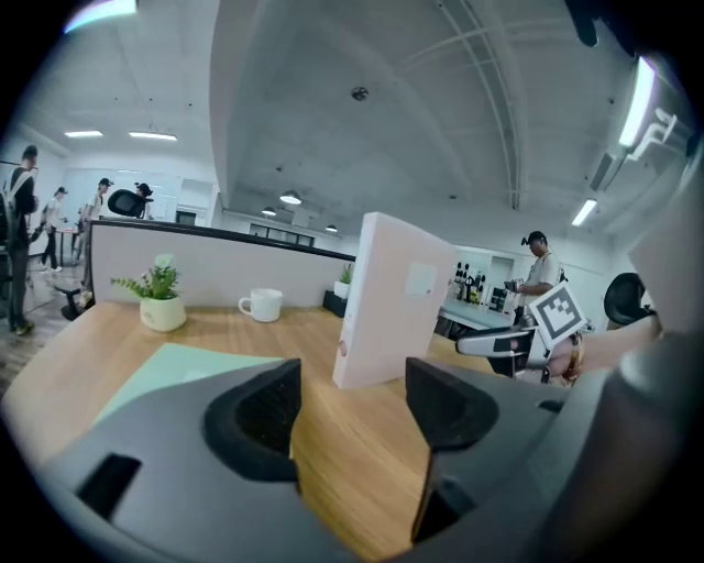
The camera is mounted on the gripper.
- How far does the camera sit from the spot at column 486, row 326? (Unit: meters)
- It's 1.017 meters away.
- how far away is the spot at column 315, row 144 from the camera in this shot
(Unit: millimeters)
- That's 2952 millimeters.
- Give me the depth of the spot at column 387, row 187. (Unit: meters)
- It's 4.358 meters away.
